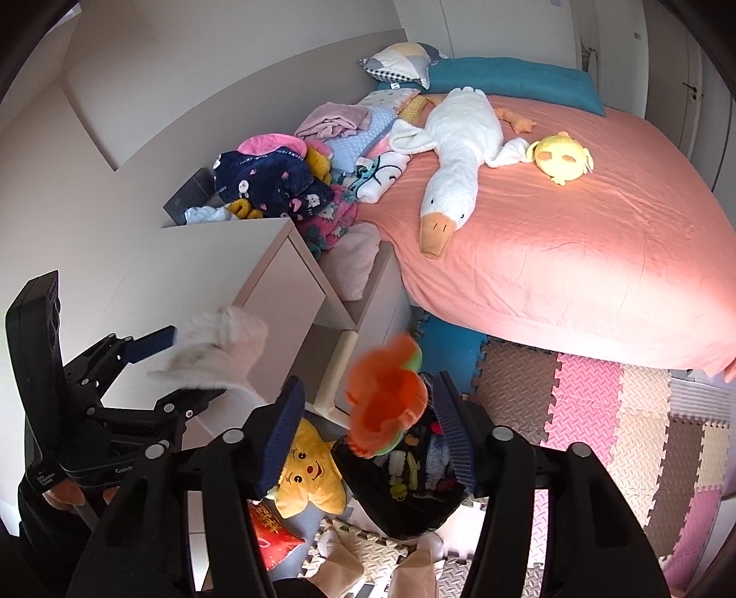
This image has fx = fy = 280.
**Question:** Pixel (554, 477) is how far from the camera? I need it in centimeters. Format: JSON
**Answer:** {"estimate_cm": 5.7}

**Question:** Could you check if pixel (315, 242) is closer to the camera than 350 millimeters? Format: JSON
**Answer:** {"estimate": false}

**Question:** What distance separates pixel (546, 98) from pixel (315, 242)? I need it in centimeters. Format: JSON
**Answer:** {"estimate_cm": 156.0}

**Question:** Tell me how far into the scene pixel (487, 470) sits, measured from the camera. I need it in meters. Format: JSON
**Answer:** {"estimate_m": 0.062}

